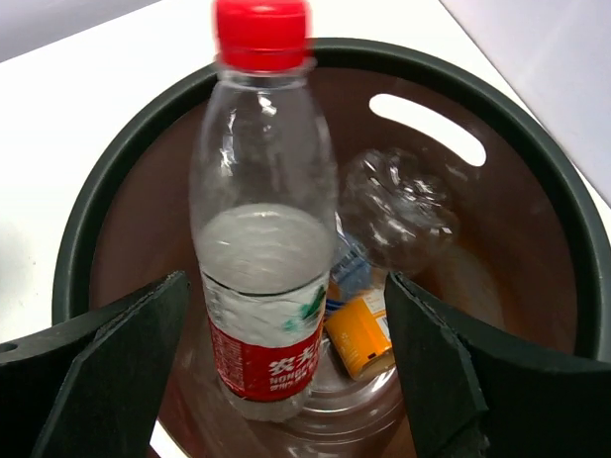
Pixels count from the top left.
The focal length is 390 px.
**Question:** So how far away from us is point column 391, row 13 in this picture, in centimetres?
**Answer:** 49.1

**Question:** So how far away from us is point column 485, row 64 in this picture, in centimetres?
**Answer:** 45.9

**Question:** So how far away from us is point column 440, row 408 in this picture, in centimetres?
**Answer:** 9.0

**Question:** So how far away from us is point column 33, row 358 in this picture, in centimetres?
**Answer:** 6.6

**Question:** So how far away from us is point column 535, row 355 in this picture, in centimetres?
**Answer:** 7.2

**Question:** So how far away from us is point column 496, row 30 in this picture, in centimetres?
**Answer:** 43.6

